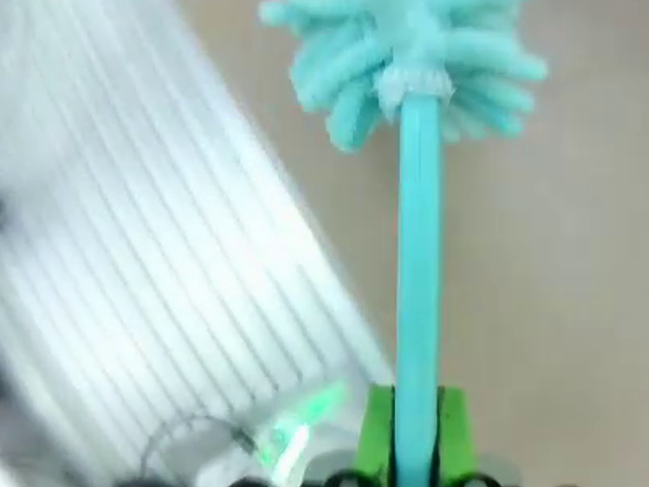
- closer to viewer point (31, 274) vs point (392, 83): point (392, 83)
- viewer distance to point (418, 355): 5 in
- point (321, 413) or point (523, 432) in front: point (523, 432)
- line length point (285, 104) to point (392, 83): 10 in
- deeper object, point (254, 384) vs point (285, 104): point (254, 384)
